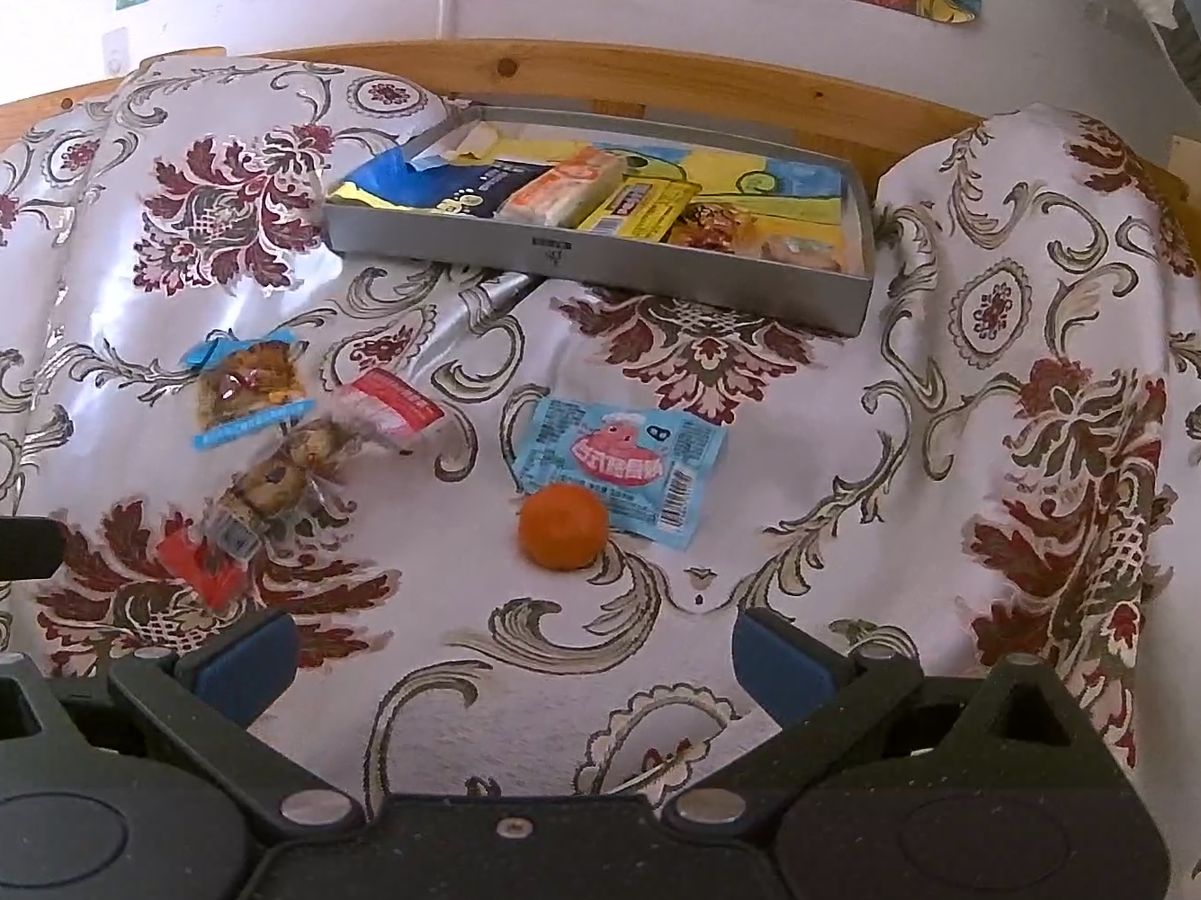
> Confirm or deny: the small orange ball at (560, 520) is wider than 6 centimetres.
Nope
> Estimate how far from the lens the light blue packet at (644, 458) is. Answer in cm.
30 centimetres
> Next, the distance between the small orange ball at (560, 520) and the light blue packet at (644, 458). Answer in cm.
6 centimetres
